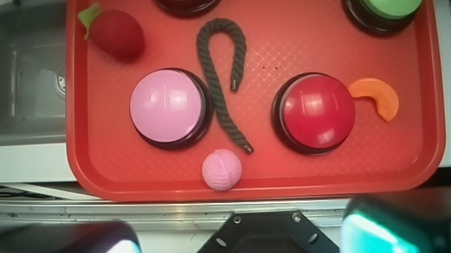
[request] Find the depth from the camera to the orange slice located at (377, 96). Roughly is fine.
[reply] 28 centimetres
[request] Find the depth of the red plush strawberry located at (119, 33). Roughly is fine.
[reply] 26 centimetres
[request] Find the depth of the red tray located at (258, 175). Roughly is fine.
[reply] 29 centimetres
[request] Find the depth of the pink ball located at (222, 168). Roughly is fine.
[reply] 25 centimetres
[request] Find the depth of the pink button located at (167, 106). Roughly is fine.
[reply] 26 centimetres
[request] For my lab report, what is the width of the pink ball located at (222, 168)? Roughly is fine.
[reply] 4 centimetres
